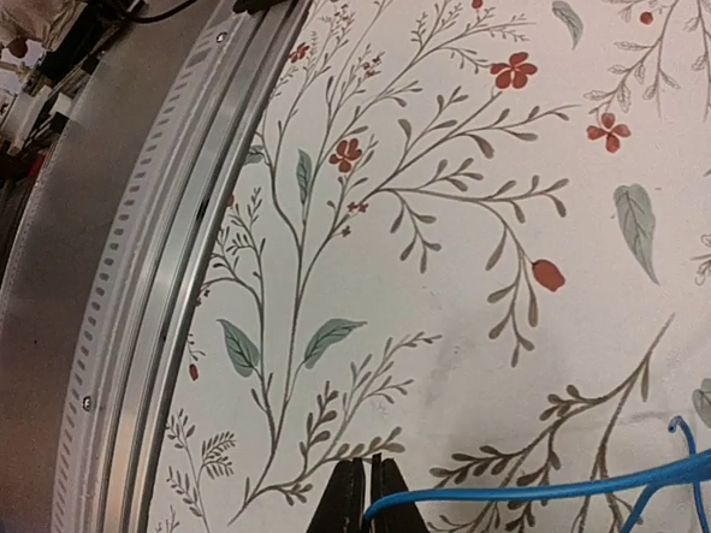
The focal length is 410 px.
* **measured depth of the point at <317, 261>:** 0.159 meters.
* **distance from the point at <92, 532> to the point at <86, 243>:** 0.224 meters.
* **the point at <554, 309> depth from viewpoint:** 0.110 meters.
* **distance from camera to the point at <92, 532>:** 0.191 meters.
